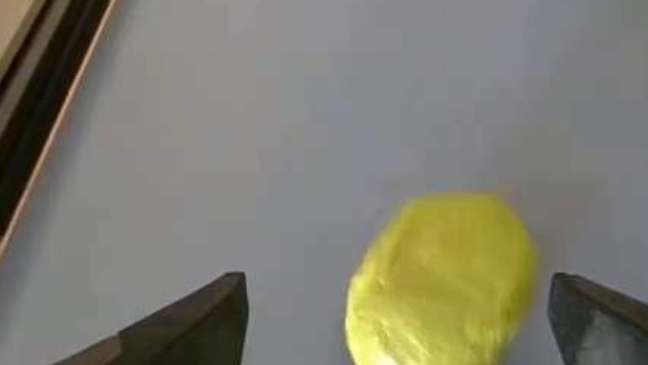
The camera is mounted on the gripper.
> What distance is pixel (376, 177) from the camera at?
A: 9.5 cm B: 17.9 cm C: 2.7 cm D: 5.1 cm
B
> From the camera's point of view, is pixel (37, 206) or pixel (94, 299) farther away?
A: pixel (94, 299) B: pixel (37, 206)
B
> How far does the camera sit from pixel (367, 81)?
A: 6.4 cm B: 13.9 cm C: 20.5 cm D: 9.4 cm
C
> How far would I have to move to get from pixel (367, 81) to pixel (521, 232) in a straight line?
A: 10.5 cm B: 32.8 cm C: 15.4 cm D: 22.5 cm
A
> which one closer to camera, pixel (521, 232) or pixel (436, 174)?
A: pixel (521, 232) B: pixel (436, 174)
A
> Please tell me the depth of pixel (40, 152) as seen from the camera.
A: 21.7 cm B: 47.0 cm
A
